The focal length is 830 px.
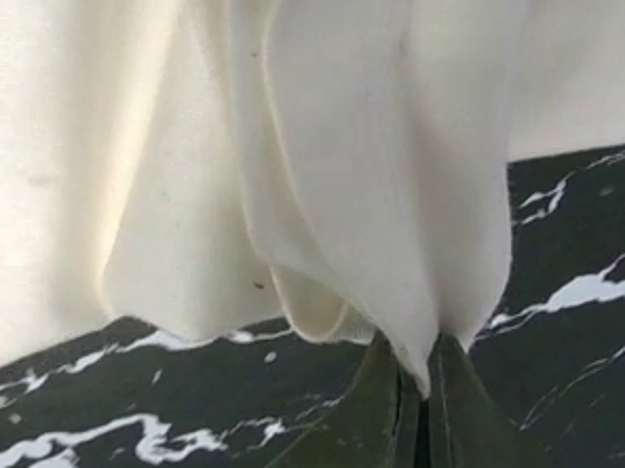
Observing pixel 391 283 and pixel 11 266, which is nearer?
pixel 391 283

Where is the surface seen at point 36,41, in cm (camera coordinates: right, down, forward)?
(-4.7, -3.4, 15.2)

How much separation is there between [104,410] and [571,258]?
5.15 inches

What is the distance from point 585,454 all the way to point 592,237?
9.6cm

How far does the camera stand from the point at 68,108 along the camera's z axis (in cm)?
15.7

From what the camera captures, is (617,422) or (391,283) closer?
(391,283)

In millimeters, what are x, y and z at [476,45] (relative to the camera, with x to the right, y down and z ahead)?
(30, -34, 147)

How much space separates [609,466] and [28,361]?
0.635 feet

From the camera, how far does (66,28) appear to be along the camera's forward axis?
0.151 m

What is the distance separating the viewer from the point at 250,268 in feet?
0.563

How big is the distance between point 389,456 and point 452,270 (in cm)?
6.2

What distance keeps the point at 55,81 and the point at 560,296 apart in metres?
0.145

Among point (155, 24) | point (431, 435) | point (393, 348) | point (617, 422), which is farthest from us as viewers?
point (617, 422)

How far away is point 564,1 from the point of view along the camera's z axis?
164 mm

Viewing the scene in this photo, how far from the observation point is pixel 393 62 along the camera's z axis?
5.66 inches

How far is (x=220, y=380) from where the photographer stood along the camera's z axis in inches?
8.87

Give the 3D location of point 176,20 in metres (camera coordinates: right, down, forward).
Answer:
(-0.024, -0.038, 0.150)

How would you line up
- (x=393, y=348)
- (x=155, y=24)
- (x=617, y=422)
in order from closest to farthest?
(x=393, y=348)
(x=155, y=24)
(x=617, y=422)

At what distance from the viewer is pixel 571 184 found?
0.206 metres

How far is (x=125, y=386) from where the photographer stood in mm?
221

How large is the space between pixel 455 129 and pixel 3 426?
0.476ft

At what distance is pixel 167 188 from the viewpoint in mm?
163
